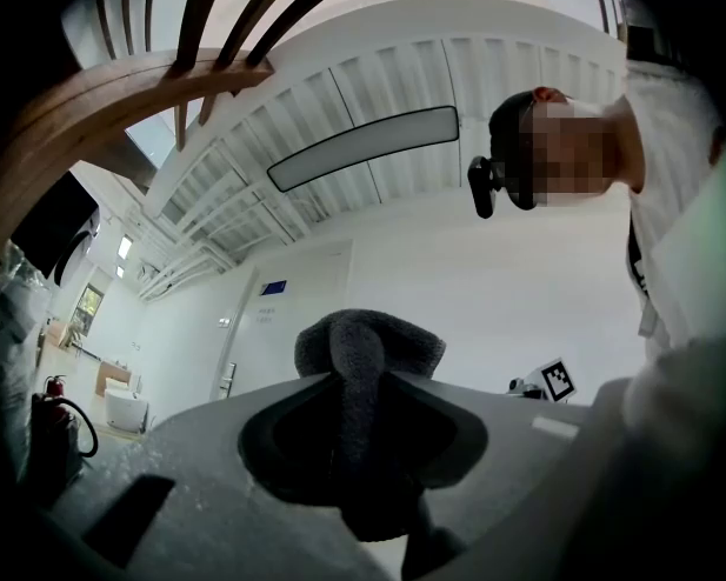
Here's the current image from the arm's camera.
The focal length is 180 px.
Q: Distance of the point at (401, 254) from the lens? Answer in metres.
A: 1.152
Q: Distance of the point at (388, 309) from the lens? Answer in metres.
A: 0.976
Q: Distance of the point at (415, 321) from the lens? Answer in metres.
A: 0.886
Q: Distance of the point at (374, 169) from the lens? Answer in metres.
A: 1.335
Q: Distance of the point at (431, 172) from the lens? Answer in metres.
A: 1.310
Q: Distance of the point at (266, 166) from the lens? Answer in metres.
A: 1.282
